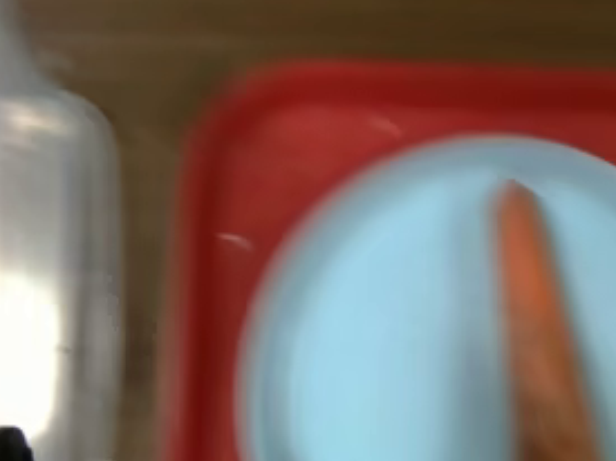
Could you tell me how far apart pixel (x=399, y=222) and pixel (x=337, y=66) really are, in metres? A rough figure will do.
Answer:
approx. 0.07 m
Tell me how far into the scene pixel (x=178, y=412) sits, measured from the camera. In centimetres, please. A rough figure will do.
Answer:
approx. 26 cm
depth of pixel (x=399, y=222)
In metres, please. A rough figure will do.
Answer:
approx. 0.28 m
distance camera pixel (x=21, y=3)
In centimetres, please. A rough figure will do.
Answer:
approx. 30 cm
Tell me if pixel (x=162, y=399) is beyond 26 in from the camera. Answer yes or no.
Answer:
no
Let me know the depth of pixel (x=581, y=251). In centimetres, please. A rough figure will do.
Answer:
approx. 27 cm
